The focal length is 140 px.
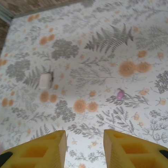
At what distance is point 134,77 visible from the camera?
361 millimetres

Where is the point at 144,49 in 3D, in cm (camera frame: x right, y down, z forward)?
(16.4, -9.4, 36.9)

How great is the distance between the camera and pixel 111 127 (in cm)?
35.3

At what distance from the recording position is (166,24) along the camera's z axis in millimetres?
360

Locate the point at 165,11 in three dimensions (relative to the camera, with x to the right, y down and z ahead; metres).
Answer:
(0.223, -0.198, 0.370)

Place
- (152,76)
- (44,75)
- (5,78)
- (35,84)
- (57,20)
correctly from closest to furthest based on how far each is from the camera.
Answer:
(152,76) → (44,75) → (35,84) → (57,20) → (5,78)

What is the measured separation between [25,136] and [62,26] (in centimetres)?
43.0

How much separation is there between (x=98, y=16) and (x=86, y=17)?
0.048m

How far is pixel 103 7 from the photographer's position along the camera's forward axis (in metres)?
0.470

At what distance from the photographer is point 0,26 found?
74.2 cm

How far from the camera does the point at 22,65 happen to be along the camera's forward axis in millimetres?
584

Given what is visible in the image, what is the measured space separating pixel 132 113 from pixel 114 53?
7.05 inches

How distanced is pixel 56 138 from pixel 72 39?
1.511ft

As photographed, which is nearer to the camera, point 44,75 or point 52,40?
point 44,75

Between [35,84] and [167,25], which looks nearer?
[167,25]

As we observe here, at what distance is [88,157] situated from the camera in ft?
1.178

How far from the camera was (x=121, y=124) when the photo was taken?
345 millimetres

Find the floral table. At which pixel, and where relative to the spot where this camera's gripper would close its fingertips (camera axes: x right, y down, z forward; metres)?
(138, 42), offset (0.151, -0.152, 0.288)
